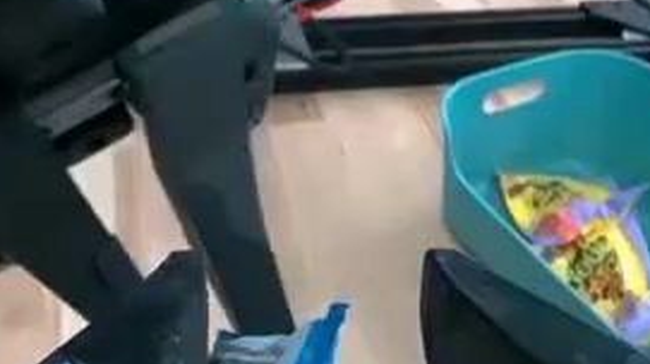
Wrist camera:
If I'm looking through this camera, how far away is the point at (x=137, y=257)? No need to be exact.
Approximately 42cm.

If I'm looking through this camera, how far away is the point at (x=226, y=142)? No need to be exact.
Approximately 14cm.

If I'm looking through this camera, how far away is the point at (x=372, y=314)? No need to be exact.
Approximately 41cm.

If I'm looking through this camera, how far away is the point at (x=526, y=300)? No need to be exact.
Approximately 9cm.

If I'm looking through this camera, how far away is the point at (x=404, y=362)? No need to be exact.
Approximately 39cm.

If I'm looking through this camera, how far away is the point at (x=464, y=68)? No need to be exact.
Approximately 58cm.

